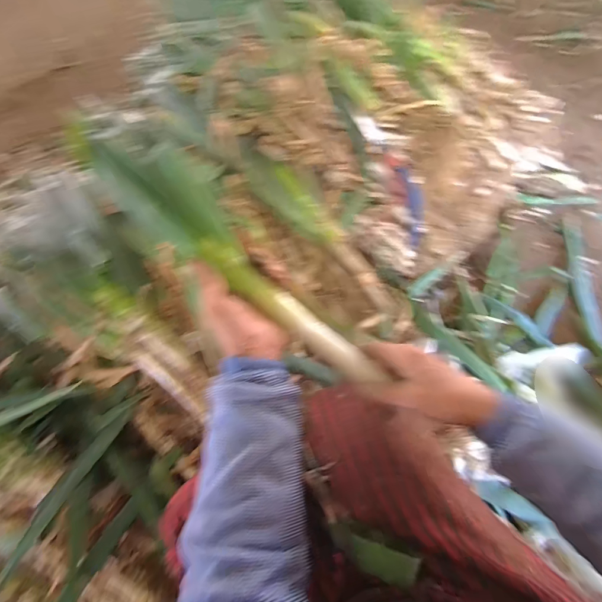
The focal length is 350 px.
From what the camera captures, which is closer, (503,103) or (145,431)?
(145,431)

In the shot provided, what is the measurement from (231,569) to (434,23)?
122.8 cm

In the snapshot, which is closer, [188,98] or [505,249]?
[188,98]

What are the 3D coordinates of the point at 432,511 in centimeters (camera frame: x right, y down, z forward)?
(14.3, 22.8, 38.2)

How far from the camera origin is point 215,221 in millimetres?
418

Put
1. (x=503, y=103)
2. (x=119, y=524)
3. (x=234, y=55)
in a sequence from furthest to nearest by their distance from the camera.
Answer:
(x=503, y=103) → (x=234, y=55) → (x=119, y=524)

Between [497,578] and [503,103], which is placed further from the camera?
[503,103]

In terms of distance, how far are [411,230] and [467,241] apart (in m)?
0.232

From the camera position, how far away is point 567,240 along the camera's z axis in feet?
3.360

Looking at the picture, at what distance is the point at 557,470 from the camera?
32.1 cm

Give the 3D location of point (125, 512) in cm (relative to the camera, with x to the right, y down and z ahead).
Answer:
(-29.3, 35.4, 58.9)

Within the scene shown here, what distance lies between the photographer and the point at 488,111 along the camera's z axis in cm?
98.1

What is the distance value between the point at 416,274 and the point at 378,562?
2.016ft

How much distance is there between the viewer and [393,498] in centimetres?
38.9

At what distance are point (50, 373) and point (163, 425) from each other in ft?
0.783

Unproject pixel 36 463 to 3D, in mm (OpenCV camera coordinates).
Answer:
(-453, 277, 602)

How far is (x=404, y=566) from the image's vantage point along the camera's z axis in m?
0.340

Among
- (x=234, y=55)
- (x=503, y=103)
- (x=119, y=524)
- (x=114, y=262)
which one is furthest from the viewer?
(x=503, y=103)

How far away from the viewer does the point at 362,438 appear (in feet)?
1.377

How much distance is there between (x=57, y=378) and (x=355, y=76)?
0.855 m

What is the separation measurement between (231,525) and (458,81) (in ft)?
3.567

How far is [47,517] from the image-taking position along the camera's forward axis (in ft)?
1.886

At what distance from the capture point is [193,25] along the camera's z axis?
0.847m
